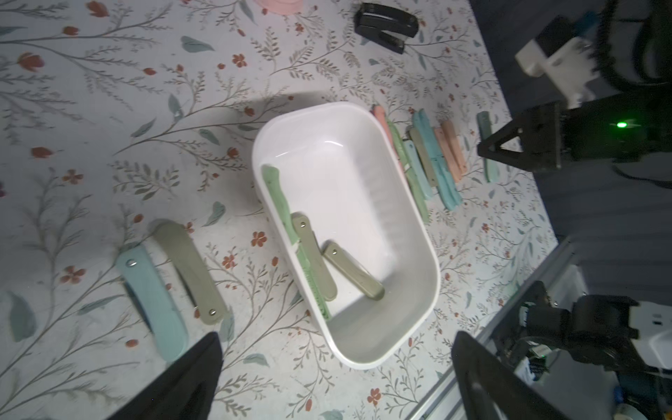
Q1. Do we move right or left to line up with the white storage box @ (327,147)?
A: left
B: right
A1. A

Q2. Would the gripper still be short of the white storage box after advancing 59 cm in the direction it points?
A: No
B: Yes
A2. A

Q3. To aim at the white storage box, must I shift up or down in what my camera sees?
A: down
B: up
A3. B

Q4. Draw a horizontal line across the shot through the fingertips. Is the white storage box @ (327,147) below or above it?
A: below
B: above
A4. B

